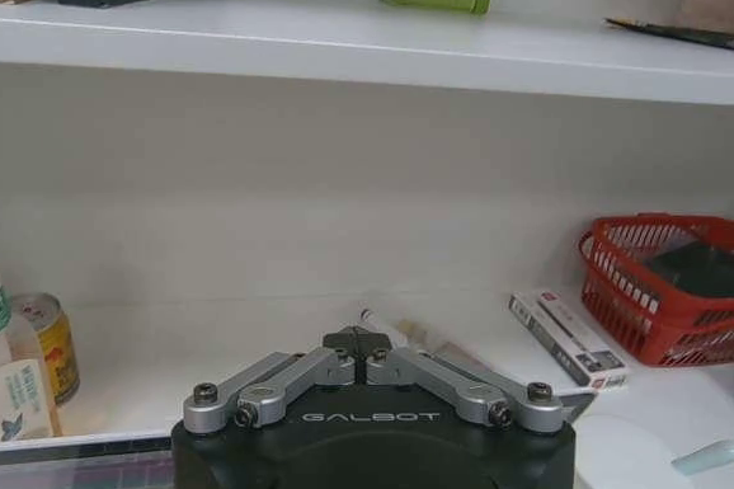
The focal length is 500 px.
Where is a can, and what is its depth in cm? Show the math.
Pixel: (43, 311)
Edge pixels: (31, 294), (76, 391)
Span in pixels = √((76 - 31)² + (391 - 294)²) = 107 px
Real span ≈ 9.8 cm
Depth = focal length · real span / span in pixels = 500 · 9.8 / 107 = 45.8 cm
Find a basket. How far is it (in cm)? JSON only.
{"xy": [673, 328], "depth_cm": 52.6}
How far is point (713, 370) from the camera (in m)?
0.580
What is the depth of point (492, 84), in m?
0.262
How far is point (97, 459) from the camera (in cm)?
19.5
